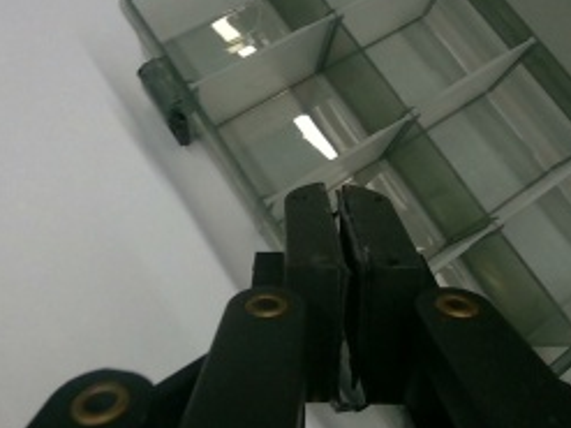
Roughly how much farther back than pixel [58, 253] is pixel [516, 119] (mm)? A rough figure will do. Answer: about 36 mm
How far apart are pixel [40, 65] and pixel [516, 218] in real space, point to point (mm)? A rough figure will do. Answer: about 215 mm
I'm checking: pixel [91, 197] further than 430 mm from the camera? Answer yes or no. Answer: no
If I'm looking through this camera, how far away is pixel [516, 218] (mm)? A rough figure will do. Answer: about 215 mm
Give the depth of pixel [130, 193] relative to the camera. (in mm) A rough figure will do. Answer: about 202 mm
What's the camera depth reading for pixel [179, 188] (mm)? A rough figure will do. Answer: about 205 mm
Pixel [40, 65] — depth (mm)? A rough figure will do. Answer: about 213 mm
